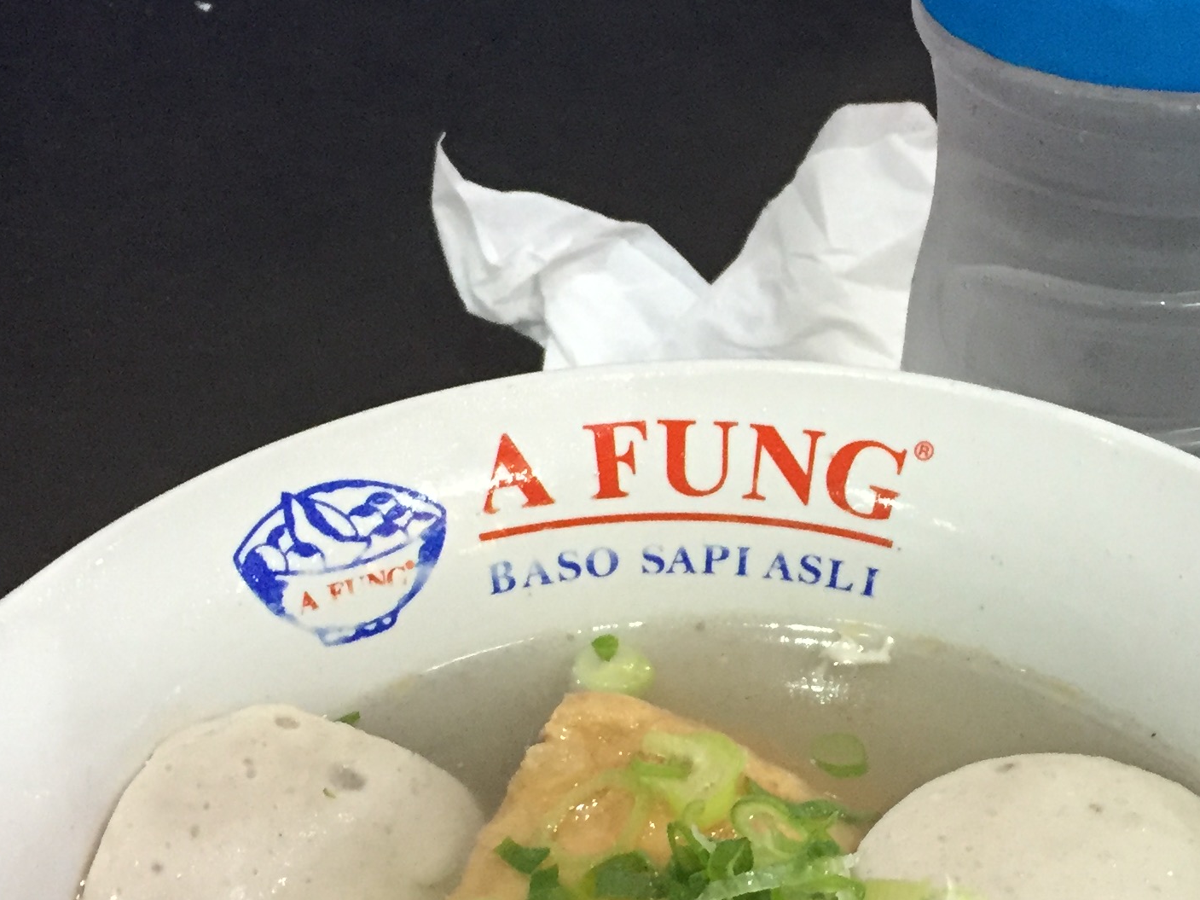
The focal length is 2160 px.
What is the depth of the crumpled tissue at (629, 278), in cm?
38.1
